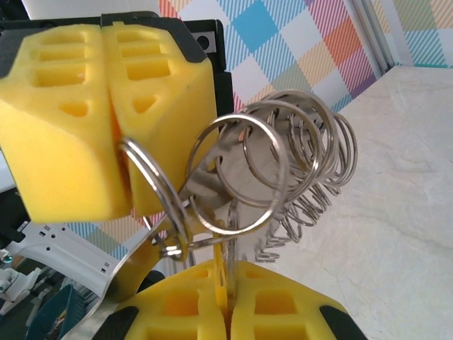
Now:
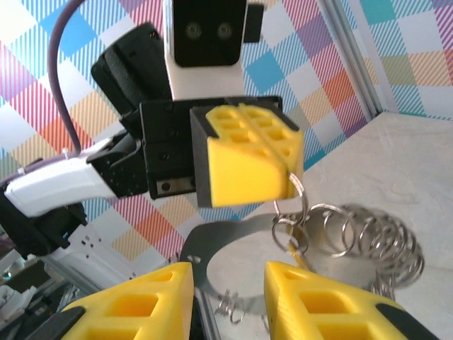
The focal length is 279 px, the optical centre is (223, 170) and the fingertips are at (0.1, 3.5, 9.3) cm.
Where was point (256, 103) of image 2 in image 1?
[147, 22]
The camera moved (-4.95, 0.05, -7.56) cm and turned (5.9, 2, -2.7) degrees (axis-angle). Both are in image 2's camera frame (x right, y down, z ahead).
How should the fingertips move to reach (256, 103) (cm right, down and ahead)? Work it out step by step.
Match in image 1: (147, 22)
Lens distortion: small
Without the rotation = (147, 22) rotated by (-5.9, -2, 2.7) degrees = (147, 52)
Shift in x = 147 - 256 = -109 px
Pixels from centre = 147 - 223 = -76 px
Depth = (focal length · move right - pixels from centre · move ahead) / shift = (279 · (-4.95) - (-76) · (-7.56)) / (-109) = (-1381.05 - 574.56) / (-109) = -1955.61 / (-109) = 17.9 cm
Right of the camera = (x - centre x) · depth / focal length = (256 - 223) · 17.9 / 279 = 2.1 cm
Down from the camera = (y - centre y) · depth / focal length = (103 - 170) · 17.9 / 279 = -4.3 cm
From the fingertips = (right, down, depth) - fingertips = (2.1, -4.3, 17.9) - (0.1, 3.5, 9.3) = (2.0, -7.8, 8.6) cm
Between the fingers? no
